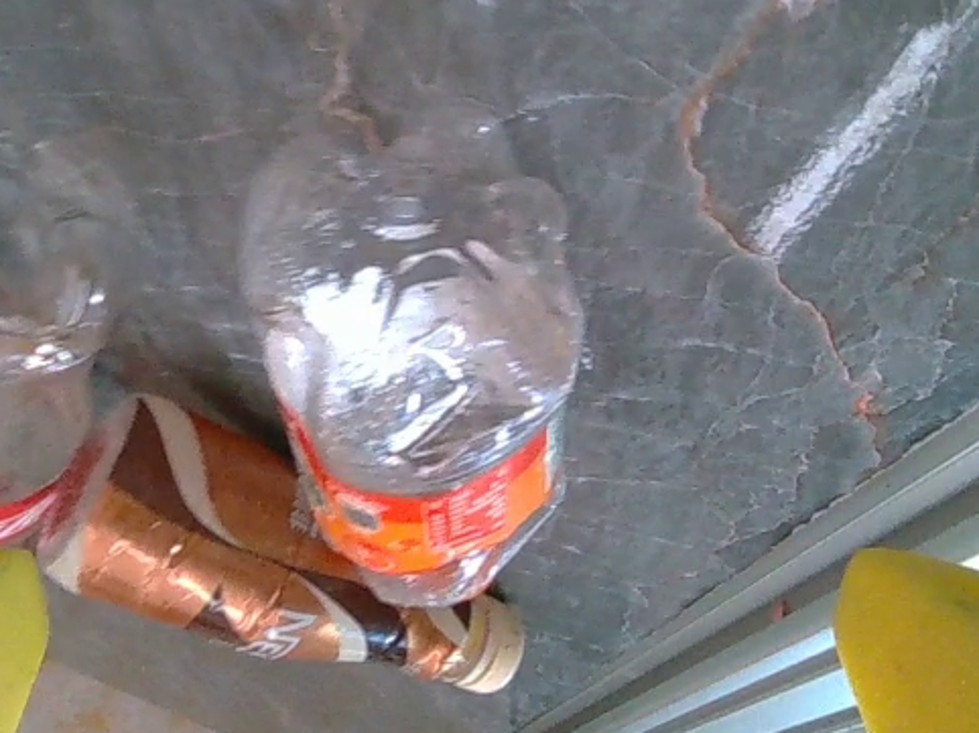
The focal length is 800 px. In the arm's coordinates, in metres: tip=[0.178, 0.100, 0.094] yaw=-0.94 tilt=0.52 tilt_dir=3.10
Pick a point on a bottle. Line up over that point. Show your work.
Bottle: at (409, 289)
Spot straight below the gripper: (518, 356)
Offset right in the image ≈ -0.018 m
Offset up in the image ≈ 0.008 m
Image right, in the arm's axes = (cos(yaw), sin(yaw)) = (cos(-0.94), sin(-0.94)) = (0.590, -0.808)
Image up, in the arm's axes = (-sin(yaw), cos(yaw)) = (0.808, 0.590)
Move = offset right * image right + offset up * image up = -0.018 * (0.590, -0.808) + 0.008 * (0.808, 0.590) = (-0.004, 0.019) m
Goal = tip + move = (0.178, 0.100) + (-0.004, 0.019) = (0.174, 0.119) m
Length of the move = sqrt((-0.004)^2 + 0.019^2) = 0.019 m
Already lined up (within 0.02 m)? 0.019 < 0.02, so yes
